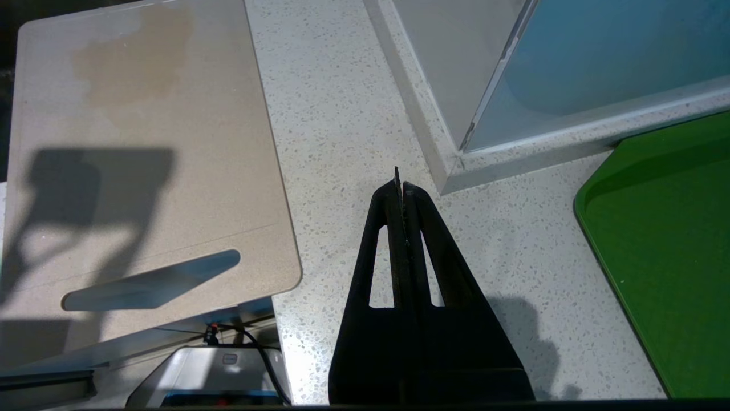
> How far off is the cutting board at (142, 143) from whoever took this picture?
Roughly 0.333 m.
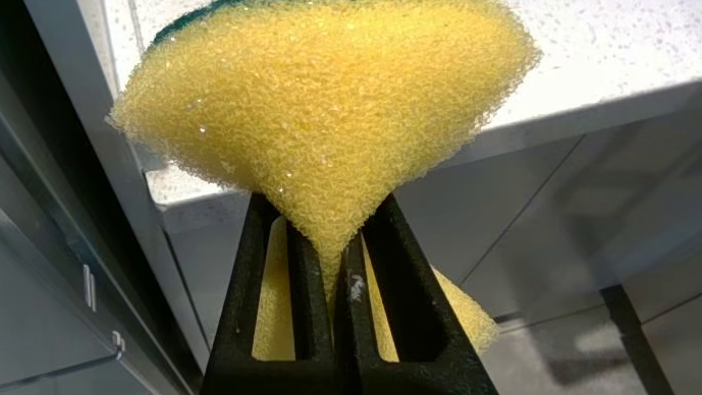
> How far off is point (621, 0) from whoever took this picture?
Roughly 0.431 m.
